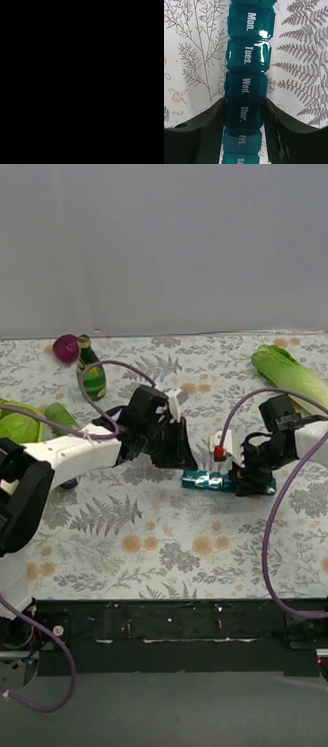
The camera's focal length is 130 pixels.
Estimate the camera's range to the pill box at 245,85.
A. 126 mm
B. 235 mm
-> A. 126 mm
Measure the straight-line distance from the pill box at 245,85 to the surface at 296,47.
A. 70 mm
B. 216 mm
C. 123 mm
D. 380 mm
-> A. 70 mm
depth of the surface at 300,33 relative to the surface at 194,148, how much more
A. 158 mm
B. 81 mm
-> B. 81 mm
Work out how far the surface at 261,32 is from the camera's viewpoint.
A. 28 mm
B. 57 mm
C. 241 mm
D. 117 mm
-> D. 117 mm
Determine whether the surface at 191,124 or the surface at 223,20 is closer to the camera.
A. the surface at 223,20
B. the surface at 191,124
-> B. the surface at 191,124
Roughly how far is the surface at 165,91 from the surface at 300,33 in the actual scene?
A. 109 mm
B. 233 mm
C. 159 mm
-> C. 159 mm
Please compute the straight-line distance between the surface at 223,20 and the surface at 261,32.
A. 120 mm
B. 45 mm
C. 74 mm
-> B. 45 mm
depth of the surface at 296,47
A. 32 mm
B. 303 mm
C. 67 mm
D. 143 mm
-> D. 143 mm
